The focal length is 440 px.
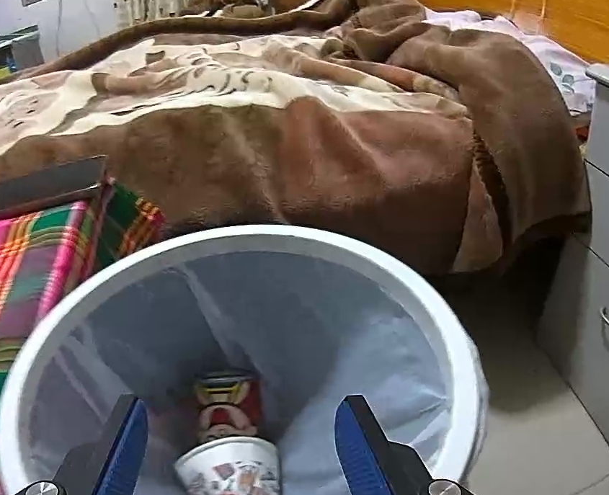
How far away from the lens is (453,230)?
63.9 centimetres

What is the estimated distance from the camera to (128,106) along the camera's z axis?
0.820m

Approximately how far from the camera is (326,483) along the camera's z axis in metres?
0.265

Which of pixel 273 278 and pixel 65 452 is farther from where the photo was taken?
pixel 273 278

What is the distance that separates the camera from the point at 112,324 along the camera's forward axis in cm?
26.1

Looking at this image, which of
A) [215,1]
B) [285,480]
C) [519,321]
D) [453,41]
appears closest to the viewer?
[285,480]

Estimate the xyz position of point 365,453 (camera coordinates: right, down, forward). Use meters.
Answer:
(0.015, 0.045, 0.092)

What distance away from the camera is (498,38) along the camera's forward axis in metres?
0.651

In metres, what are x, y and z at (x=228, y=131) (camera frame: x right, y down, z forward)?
(-0.102, -0.165, 0.606)

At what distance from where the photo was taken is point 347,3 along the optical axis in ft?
4.471

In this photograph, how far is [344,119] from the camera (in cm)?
63.4

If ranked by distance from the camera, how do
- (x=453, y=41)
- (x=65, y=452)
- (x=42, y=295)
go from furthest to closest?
(x=453, y=41), (x=42, y=295), (x=65, y=452)

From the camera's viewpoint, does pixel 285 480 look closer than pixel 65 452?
No

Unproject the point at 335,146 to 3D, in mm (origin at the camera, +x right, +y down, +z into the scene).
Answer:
(45, -141, 611)

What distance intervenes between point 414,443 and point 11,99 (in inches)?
57.26

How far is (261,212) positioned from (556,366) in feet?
2.145

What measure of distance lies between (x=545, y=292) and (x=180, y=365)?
740 millimetres

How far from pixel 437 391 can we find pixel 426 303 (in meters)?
0.047

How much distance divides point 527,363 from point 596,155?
0.420 meters

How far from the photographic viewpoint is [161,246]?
281mm

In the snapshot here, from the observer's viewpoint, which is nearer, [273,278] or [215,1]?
[273,278]

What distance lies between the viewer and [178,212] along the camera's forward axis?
56.1 cm

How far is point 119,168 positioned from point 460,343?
1.674 ft
